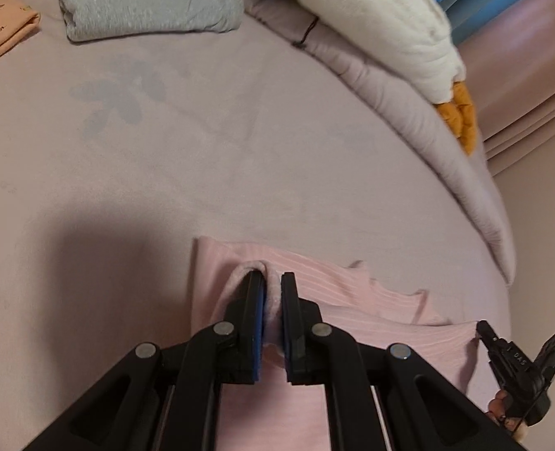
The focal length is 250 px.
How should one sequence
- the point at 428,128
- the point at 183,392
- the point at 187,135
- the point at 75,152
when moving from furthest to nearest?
the point at 428,128
the point at 187,135
the point at 75,152
the point at 183,392

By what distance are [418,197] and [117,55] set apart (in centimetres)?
44.3

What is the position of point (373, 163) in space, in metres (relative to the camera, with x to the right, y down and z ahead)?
(0.129, -0.083, 0.316)

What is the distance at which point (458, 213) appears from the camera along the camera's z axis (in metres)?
0.479

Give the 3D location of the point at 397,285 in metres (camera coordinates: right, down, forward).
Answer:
(0.131, 0.066, 0.248)

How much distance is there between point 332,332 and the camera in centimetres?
7.5

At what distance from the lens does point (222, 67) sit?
0.743ft

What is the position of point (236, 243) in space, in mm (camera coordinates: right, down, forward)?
(-27, 12, 164)

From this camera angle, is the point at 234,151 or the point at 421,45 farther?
the point at 421,45

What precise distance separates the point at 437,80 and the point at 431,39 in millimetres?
136

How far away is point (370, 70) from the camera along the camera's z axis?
355 mm

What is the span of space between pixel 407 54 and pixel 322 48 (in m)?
0.145

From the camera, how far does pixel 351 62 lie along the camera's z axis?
1.143 feet

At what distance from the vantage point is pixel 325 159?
0.257 meters

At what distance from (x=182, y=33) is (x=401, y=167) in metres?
0.369

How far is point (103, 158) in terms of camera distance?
5.21 inches

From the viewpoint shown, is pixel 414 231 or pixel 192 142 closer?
pixel 192 142

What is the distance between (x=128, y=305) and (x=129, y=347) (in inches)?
0.91

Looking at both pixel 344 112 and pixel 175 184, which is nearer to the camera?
pixel 175 184

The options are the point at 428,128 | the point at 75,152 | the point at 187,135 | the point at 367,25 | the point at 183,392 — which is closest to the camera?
the point at 183,392

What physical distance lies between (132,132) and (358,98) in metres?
0.375

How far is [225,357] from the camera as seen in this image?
0.068 metres

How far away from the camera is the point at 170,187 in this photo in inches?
6.05
